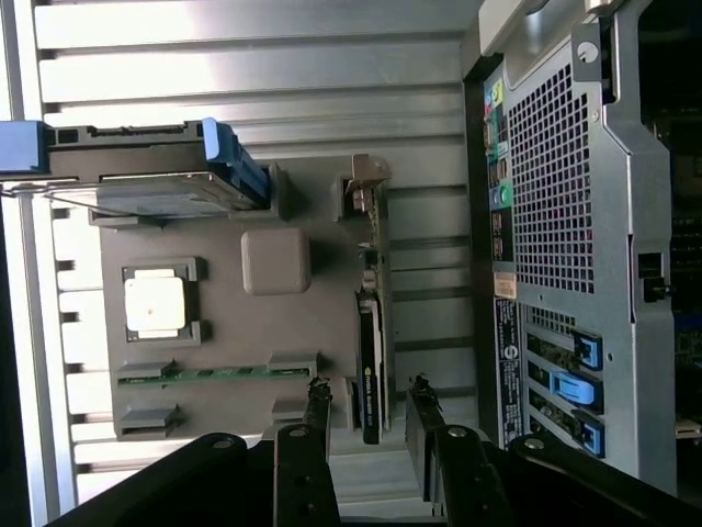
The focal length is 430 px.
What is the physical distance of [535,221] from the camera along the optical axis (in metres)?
0.250

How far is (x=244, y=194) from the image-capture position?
23.7 cm

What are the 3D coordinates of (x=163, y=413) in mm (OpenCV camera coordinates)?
(-137, 107, 316)

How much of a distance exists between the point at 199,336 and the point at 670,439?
0.280 meters

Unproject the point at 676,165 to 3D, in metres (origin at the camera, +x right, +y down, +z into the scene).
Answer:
(0.244, -0.077, 0.319)

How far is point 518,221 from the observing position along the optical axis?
274mm

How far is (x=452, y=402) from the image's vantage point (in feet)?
1.118

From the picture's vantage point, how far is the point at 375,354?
25.6 centimetres

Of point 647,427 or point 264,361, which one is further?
point 264,361

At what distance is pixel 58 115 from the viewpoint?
1.072ft

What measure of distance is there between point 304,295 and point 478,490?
0.257m

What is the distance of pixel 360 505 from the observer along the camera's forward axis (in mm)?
340

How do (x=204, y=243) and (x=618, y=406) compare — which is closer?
(x=618, y=406)

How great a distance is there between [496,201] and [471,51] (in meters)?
0.107

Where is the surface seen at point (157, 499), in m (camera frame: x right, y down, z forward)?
(-0.035, 0.042, 0.078)

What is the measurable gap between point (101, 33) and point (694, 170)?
46.0cm

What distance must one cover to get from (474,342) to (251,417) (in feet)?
0.596

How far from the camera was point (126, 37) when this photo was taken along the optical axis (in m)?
0.325

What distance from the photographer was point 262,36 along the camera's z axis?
32.7 cm

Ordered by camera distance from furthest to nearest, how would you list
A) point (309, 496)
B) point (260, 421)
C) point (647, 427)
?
point (260, 421)
point (647, 427)
point (309, 496)

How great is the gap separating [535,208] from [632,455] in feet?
0.440

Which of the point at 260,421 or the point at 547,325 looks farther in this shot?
the point at 260,421

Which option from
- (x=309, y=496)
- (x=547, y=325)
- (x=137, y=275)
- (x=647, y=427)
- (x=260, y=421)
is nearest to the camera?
(x=309, y=496)
